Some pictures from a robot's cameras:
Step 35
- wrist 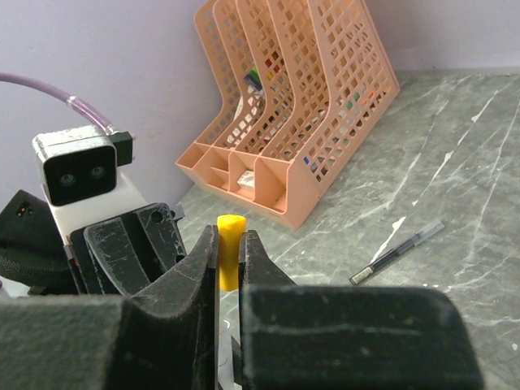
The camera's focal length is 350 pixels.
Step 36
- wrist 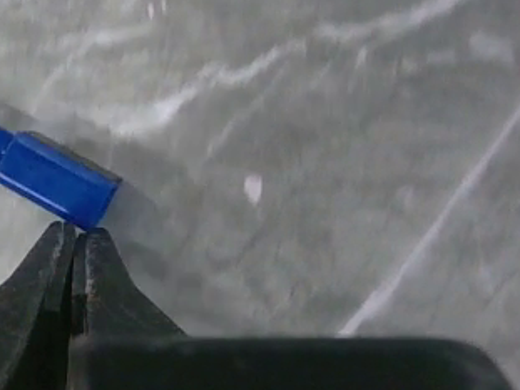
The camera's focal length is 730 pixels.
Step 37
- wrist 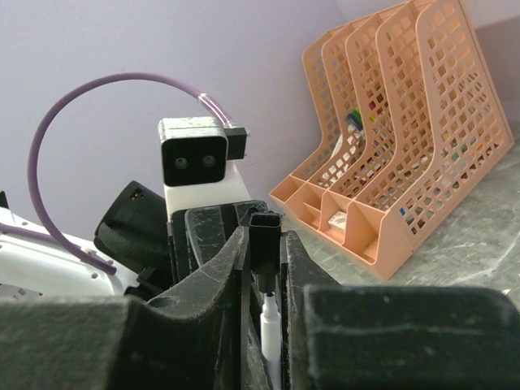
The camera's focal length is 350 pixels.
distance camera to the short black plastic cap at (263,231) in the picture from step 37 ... 13.8 centimeters.
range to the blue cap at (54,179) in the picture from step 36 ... 14.5 centimeters.
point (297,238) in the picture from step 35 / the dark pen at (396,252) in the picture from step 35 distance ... 15.2 centimeters.
